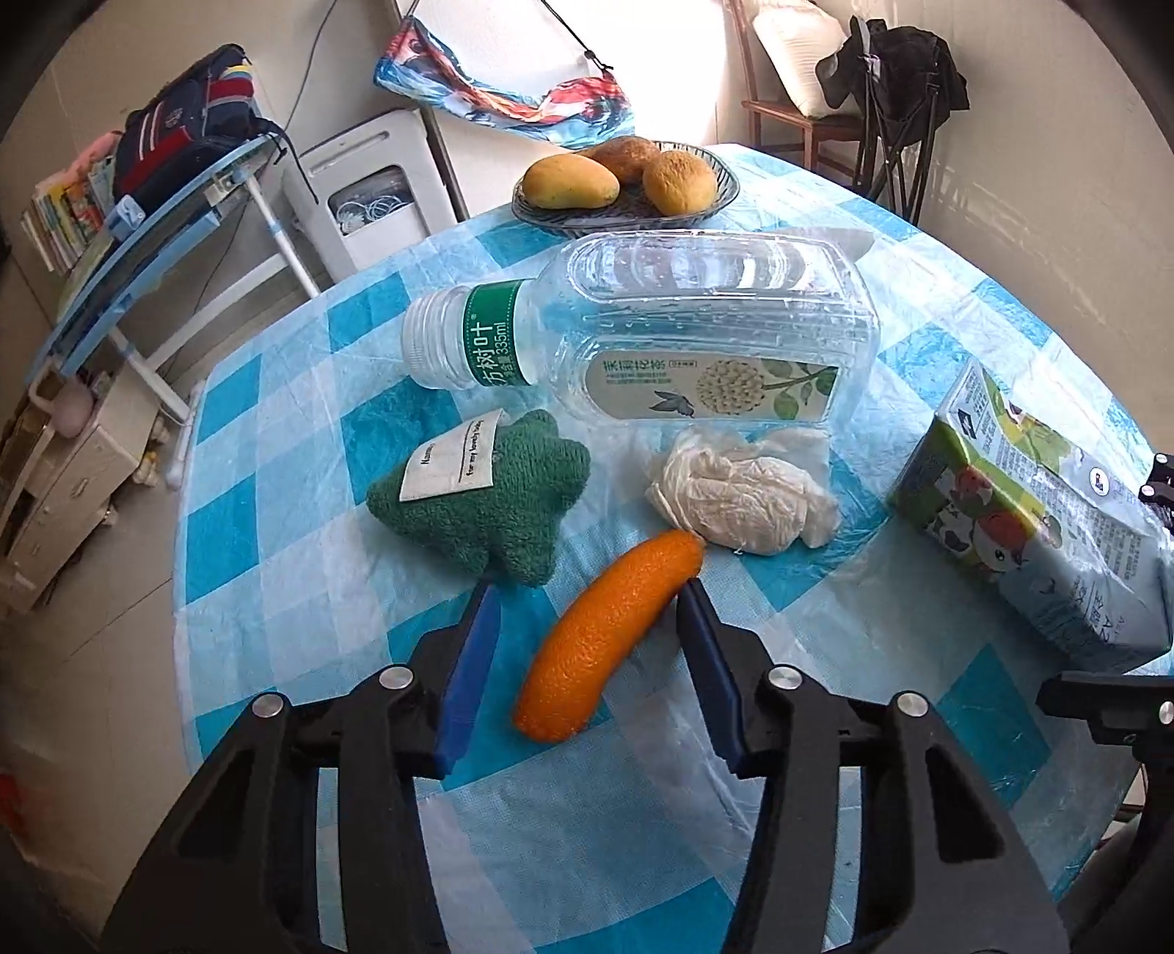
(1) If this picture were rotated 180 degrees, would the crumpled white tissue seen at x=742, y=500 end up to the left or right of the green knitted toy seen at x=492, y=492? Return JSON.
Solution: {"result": "left"}
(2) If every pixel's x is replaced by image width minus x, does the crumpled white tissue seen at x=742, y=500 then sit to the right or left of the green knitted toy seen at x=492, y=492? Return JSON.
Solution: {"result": "left"}
